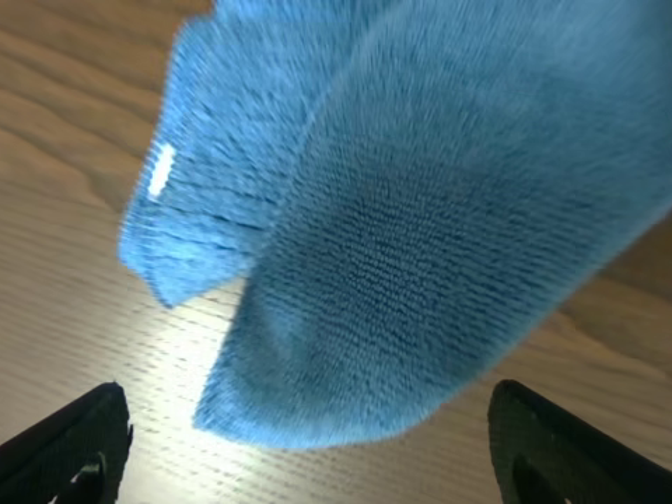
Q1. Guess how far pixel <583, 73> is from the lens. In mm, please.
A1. Approximately 133 mm.

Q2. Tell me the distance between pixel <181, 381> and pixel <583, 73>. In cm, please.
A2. roughly 17 cm

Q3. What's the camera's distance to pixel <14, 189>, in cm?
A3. Depth: 17 cm.

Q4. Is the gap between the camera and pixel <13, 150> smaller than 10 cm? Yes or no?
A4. no

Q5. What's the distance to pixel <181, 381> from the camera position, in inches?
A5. Around 7 in.

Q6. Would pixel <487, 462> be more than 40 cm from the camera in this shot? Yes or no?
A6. no

